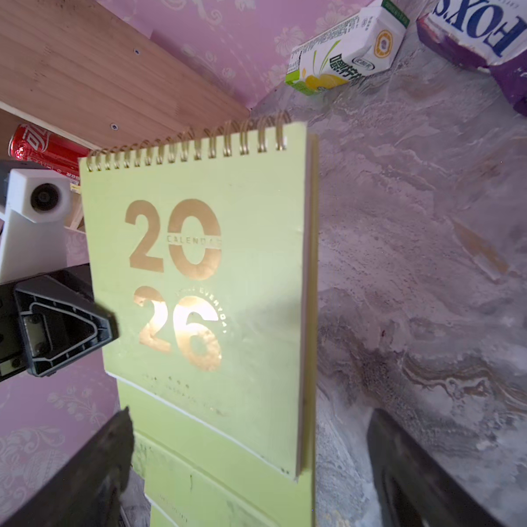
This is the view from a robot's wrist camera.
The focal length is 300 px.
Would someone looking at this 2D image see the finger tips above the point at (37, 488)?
yes
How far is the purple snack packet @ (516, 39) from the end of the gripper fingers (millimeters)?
roughly 272 millimetres
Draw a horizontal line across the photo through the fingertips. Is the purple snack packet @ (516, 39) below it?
no
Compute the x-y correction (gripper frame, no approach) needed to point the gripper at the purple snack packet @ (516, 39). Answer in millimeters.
right: 174 millimetres, then up: 121 millimetres
